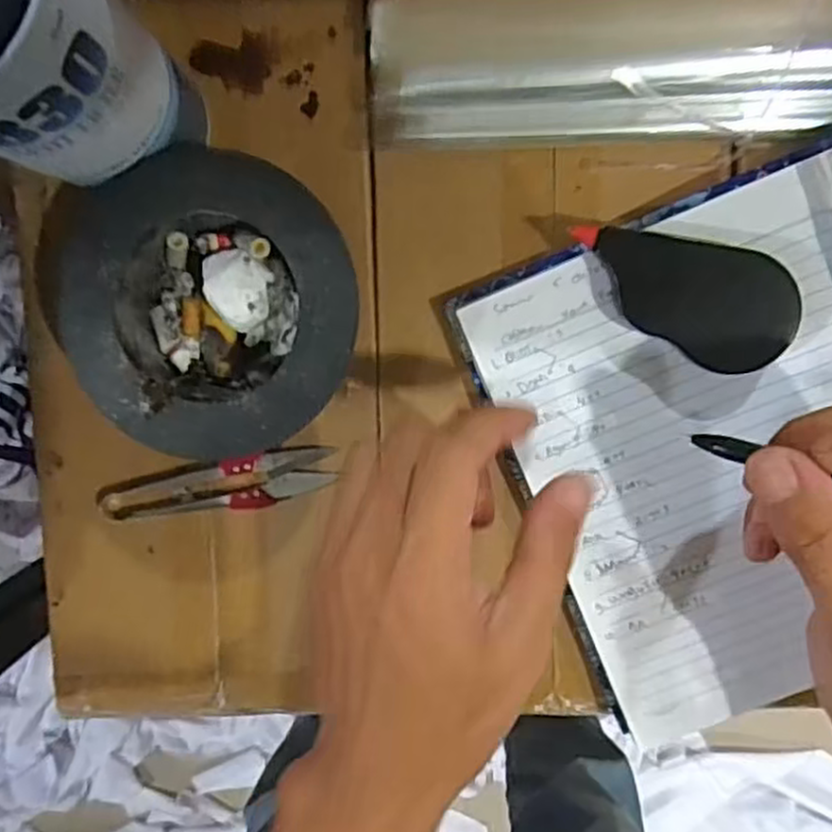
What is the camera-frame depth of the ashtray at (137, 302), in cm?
29.4
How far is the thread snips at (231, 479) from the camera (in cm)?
33.3
